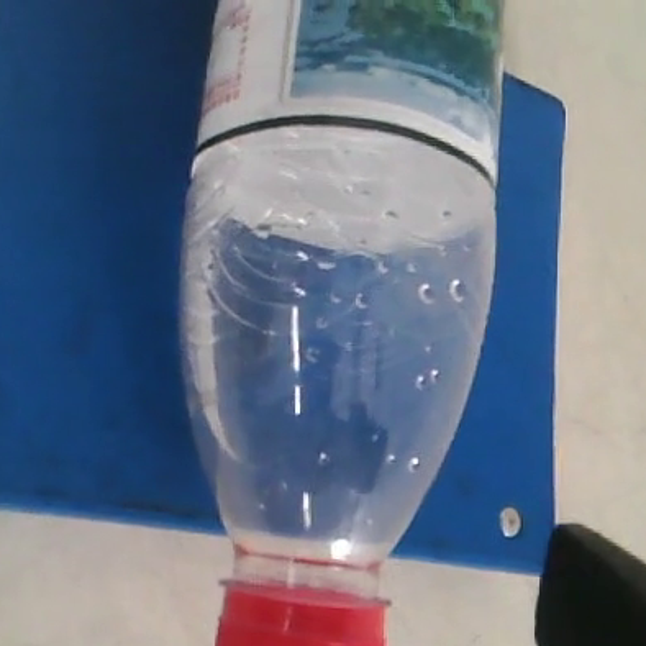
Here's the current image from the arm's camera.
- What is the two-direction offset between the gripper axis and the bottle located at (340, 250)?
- right: 0.018 meters, up: 0.040 meters
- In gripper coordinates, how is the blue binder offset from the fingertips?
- left: 0.048 meters, up: 0.022 meters, forward: 0.062 meters
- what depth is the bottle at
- 0.146 meters
